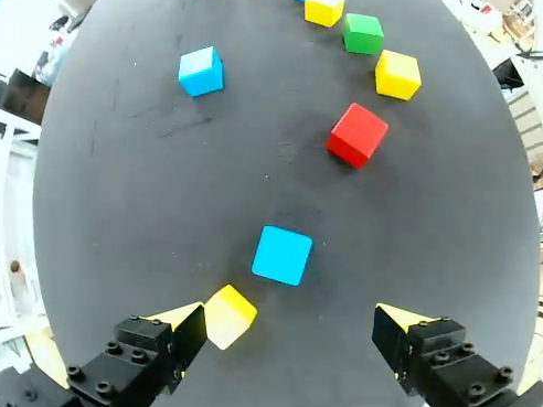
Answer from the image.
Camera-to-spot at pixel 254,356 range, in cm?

15.7 cm.

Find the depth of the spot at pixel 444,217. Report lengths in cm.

15.1 cm.

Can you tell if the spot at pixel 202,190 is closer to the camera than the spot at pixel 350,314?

No.

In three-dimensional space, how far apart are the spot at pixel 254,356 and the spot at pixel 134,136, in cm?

22.9 cm.

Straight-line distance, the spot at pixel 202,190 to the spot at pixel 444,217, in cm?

19.7 cm.

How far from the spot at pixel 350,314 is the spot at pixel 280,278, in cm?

6.9 cm.

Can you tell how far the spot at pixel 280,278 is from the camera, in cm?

13.2 cm.

